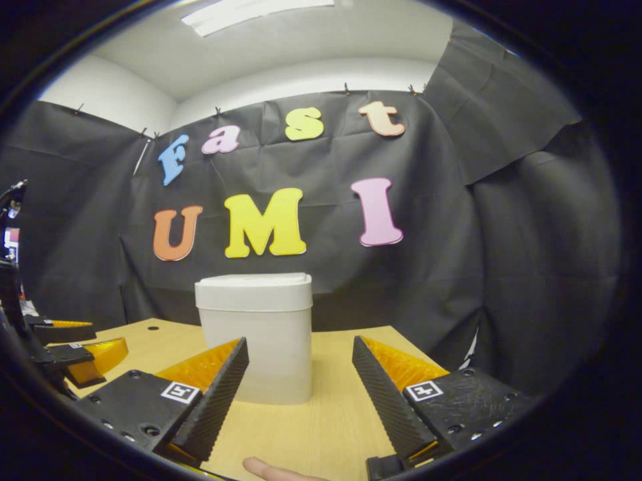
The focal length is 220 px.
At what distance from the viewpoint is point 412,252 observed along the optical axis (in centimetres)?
78.7

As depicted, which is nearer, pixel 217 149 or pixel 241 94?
pixel 217 149

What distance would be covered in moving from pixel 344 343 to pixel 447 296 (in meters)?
0.465

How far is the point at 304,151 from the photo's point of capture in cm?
91.4

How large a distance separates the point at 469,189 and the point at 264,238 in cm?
93.0

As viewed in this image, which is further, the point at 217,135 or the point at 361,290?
the point at 217,135

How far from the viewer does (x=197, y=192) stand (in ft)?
3.031

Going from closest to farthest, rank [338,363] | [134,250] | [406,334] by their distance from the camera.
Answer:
1. [338,363]
2. [406,334]
3. [134,250]

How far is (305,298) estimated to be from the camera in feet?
1.070

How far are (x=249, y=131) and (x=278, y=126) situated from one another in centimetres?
16.5

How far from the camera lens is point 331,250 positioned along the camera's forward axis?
820 mm

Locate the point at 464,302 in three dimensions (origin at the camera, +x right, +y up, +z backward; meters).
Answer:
(0.605, -0.283, -0.704)

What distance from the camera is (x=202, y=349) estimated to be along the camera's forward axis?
1.775 ft

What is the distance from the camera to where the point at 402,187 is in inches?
31.60

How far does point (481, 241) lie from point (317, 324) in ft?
2.586

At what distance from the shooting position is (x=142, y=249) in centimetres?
86.1

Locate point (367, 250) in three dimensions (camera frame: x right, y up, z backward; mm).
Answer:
(176, -41, -796)

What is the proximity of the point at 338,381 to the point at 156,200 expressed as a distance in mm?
1288

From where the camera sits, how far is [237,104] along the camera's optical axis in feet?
3.840

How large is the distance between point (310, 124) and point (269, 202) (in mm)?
521

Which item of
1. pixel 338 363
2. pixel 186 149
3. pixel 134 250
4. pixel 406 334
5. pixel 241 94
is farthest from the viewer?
pixel 241 94

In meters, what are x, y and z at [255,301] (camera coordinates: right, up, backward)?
(-0.099, -0.105, -0.301)

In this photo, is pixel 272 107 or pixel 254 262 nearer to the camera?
pixel 254 262
